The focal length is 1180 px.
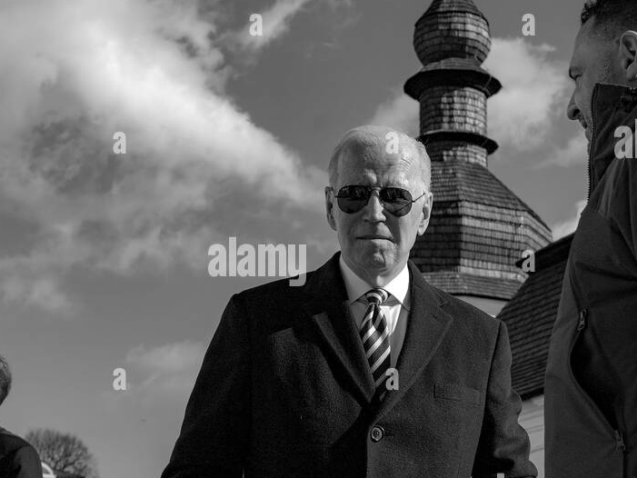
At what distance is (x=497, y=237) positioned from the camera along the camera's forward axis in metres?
38.5

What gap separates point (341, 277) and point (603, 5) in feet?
3.33

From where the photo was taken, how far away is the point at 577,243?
9.49ft

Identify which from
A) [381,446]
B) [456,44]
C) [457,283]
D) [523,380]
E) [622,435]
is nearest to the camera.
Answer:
[622,435]

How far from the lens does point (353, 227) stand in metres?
3.28

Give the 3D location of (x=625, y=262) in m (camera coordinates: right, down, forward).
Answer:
(0.69, 0.05, 2.69)

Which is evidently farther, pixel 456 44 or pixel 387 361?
pixel 456 44

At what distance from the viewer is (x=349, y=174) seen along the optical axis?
3.30 metres

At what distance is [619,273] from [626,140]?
1.02ft

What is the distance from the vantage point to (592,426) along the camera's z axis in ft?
8.66

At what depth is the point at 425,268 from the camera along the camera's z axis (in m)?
37.0

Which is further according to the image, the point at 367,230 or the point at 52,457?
the point at 52,457

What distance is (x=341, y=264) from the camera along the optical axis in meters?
3.43

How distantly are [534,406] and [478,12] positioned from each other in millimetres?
28653

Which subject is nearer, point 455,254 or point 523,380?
point 523,380

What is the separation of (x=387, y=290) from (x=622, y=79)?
84 centimetres

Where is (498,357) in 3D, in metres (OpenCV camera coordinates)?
(0.52, 0.34, 3.41)

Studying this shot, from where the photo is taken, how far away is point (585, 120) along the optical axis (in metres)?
3.27

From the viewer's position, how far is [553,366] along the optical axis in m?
2.81

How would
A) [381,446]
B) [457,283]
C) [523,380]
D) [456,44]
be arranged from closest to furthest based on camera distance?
1. [381,446]
2. [523,380]
3. [457,283]
4. [456,44]

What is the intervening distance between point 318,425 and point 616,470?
845 millimetres

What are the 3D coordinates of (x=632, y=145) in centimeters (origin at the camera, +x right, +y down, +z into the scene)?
(71, -21, 272)

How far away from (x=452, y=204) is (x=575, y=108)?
3578cm
